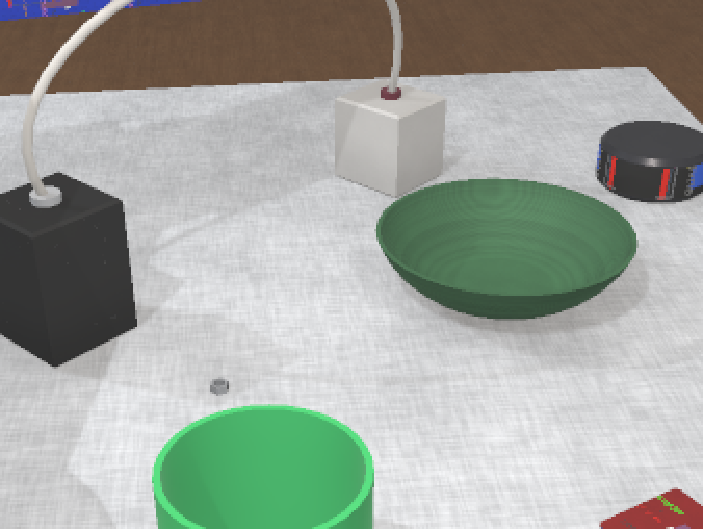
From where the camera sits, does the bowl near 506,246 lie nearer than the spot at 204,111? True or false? true
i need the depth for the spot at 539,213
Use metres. ~0.807 m
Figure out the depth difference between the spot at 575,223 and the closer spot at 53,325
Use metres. ~0.129 m
